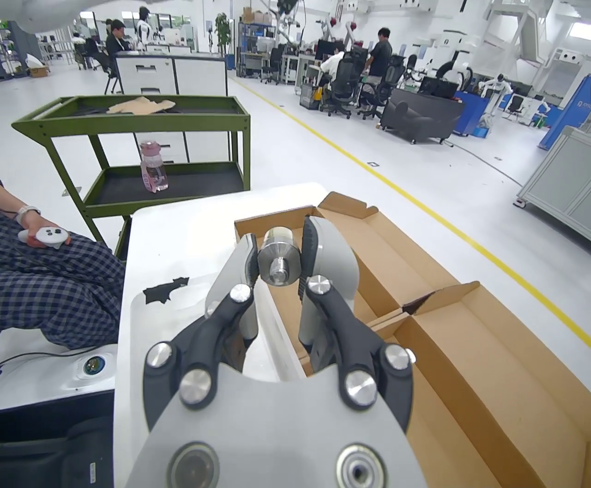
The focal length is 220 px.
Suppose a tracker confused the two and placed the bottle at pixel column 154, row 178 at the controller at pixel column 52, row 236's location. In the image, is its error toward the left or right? left
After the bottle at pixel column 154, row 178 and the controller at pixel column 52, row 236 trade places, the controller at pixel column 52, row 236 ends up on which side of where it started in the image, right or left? right
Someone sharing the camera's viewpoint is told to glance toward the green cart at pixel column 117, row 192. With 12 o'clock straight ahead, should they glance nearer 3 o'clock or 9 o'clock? 9 o'clock
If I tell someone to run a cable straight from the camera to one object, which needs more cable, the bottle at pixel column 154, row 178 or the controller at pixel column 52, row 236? the bottle
